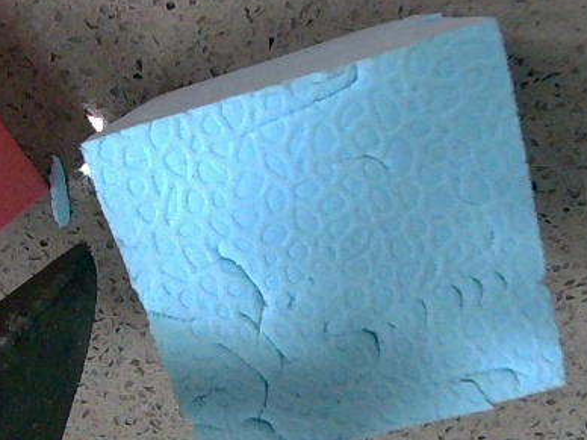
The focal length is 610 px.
### How far above or below the gripper's pointing line does the resting blue block located at 321,207 sit in the in-hand camera (cm)?
Up 1.9 centimetres.

### depth of the resting blue block located at 321,207
Give it in cm.
About 8.4 centimetres.

